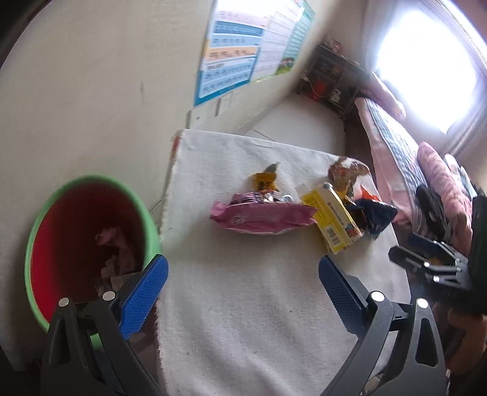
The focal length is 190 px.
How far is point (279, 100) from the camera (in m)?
1.510
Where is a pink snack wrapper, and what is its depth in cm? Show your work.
Position in the image: (251, 217)
Edges: (263, 203), (263, 234)
Size in the image = 234 − 203 = 31 px
Physical size ≈ 4.2 cm
Distance = focal length × physical size / size in the image = 190 × 4.2 / 31 = 25.7 cm
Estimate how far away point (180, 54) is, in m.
0.308
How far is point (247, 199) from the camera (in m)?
0.258
